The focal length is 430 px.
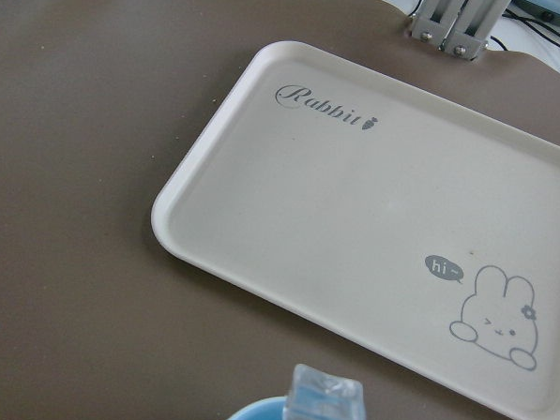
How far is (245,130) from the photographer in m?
0.348

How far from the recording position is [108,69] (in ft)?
1.197

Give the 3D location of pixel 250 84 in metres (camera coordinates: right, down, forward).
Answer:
(-0.024, -0.105, 0.365)

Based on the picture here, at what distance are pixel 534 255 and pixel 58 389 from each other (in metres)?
0.333

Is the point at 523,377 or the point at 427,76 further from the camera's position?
the point at 427,76

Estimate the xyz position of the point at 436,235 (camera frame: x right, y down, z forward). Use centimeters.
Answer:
(11.6, 1.9, 32.1)

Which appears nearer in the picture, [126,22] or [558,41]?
[126,22]

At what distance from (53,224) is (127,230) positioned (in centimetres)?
5.0

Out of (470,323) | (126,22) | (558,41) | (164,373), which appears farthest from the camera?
(558,41)

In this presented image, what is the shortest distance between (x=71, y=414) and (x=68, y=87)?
0.247m

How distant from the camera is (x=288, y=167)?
337 millimetres

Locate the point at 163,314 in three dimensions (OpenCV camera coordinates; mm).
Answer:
(-75, 67, 278)

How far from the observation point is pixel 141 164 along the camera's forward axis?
12.87 inches

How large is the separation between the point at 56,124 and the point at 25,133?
23 millimetres

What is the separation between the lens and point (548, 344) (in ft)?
0.955

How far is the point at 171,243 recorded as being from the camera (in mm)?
295

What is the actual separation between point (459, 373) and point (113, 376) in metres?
0.215

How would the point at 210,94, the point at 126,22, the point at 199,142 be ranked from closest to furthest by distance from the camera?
1. the point at 199,142
2. the point at 210,94
3. the point at 126,22

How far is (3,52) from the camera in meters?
0.363

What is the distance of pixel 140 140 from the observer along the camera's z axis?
1.103 feet

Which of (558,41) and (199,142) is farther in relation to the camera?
(558,41)

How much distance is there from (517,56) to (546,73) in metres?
0.031

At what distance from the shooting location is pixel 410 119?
0.368 meters
